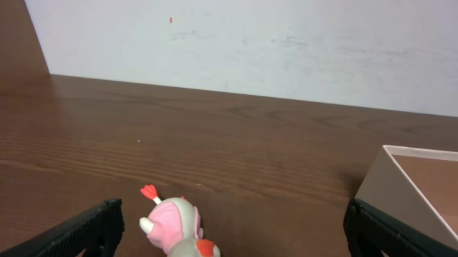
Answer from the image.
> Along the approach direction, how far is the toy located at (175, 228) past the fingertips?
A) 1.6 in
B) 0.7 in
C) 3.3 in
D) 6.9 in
C
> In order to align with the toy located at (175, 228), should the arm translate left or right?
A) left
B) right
A
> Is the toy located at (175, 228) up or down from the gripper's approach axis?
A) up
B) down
B
